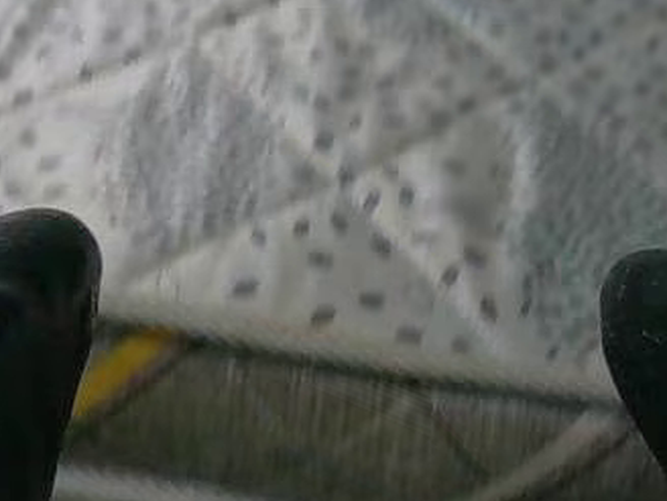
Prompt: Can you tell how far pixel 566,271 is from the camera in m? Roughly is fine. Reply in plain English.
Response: Approximately 0.28 meters.

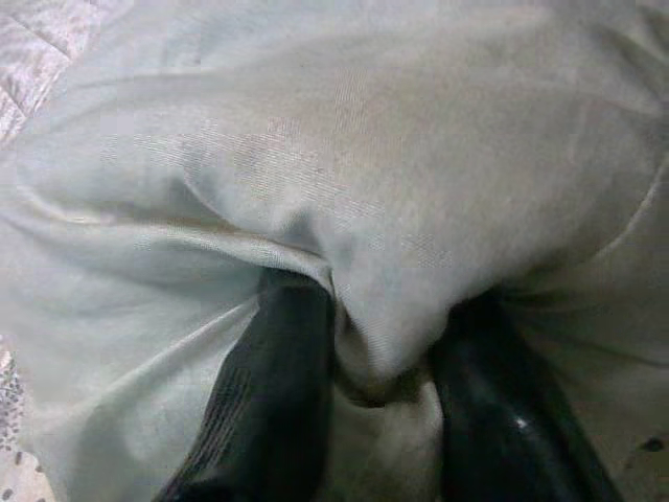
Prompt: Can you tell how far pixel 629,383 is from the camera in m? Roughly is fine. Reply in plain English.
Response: Approximately 0.09 meters.

